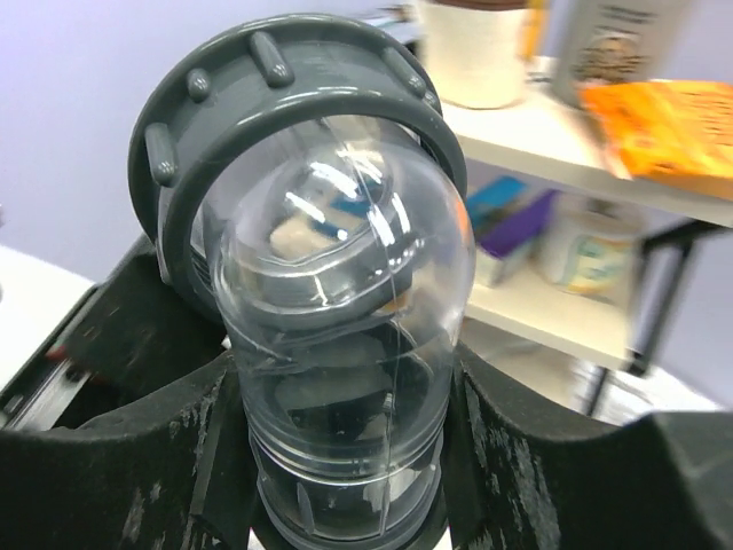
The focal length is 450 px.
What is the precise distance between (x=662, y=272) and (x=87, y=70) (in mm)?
645

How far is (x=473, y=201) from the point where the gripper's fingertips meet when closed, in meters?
0.484

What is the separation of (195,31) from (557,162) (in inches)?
17.08

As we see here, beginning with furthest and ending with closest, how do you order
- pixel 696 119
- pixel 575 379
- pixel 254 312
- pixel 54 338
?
pixel 575 379 > pixel 696 119 > pixel 54 338 > pixel 254 312

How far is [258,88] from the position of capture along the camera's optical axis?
8.2cm

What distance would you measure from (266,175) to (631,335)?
20.45 inches

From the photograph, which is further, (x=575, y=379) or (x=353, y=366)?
(x=575, y=379)

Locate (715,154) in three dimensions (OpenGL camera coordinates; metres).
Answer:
(0.257, 0.092, -0.330)

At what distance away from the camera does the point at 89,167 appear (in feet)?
1.690

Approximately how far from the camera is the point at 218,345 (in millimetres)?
189

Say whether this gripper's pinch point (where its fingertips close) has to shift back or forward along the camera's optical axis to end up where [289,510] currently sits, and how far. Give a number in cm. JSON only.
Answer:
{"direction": "back", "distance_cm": 3.9}

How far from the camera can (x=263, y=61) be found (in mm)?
83

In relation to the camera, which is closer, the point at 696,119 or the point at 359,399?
the point at 359,399

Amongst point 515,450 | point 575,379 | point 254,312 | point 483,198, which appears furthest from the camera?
point 575,379

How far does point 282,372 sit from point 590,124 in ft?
1.424

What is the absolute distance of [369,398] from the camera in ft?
0.298

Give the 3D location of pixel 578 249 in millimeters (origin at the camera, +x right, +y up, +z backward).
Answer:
(238, 32, -509)

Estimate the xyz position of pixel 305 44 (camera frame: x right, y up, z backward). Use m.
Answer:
(-0.013, 0.049, -0.093)

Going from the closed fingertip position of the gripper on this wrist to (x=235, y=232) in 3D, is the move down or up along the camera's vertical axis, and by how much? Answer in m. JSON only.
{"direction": "up", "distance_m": 0.028}

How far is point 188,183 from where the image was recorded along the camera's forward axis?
8.4 cm

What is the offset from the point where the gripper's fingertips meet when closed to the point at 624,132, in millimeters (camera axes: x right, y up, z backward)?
(202, 131, -193)

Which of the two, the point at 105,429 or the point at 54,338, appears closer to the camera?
the point at 105,429

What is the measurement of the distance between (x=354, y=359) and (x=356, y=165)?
0.036 meters

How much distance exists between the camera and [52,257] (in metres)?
0.536

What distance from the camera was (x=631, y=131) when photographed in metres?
0.342

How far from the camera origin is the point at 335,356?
0.085m
